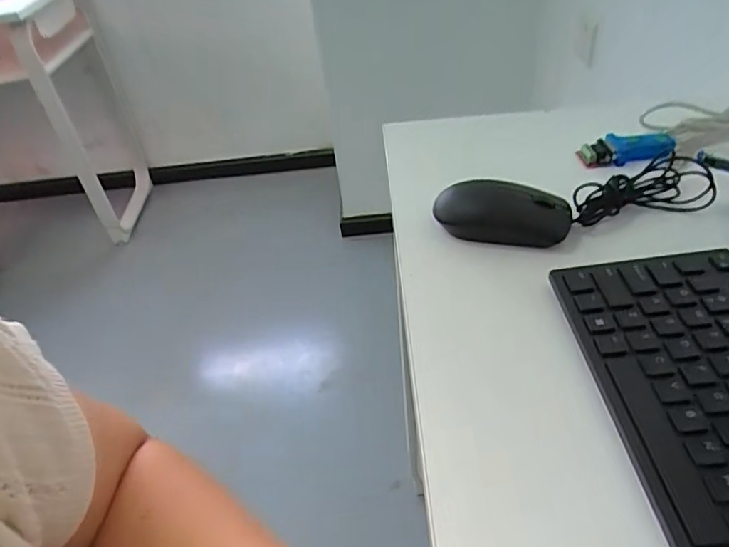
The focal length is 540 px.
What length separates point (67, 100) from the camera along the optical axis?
64.90 inches

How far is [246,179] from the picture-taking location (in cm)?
194.1

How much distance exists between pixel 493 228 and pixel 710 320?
163 millimetres

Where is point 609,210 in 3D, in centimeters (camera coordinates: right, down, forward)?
(20.1, -5.2, 45.6)

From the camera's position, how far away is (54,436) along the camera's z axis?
23.4 cm

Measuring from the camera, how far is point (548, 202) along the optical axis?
441 mm

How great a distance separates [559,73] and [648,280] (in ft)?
2.397

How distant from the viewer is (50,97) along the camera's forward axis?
4.844ft

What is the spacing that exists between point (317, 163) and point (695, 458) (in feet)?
5.405

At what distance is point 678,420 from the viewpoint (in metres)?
0.302

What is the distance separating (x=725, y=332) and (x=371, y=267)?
1345mm

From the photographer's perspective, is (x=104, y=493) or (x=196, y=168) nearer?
(x=104, y=493)

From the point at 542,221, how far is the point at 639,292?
96mm

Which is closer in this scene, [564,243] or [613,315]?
[613,315]

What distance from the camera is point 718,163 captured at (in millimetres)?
436

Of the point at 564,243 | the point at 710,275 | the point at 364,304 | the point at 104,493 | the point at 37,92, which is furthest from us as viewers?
the point at 364,304

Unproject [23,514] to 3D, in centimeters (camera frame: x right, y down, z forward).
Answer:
(-13.9, 9.8, 21.6)

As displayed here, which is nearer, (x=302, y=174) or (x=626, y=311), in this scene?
(x=626, y=311)

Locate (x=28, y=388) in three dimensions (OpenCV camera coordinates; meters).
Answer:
(-0.143, 0.049, 0.226)

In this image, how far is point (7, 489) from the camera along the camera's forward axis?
20.6 centimetres

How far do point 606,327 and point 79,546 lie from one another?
0.326 m

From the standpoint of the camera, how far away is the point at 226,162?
6.083 feet

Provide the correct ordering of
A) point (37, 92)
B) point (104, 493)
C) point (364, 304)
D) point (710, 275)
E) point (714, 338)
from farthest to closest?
point (364, 304)
point (37, 92)
point (710, 275)
point (714, 338)
point (104, 493)
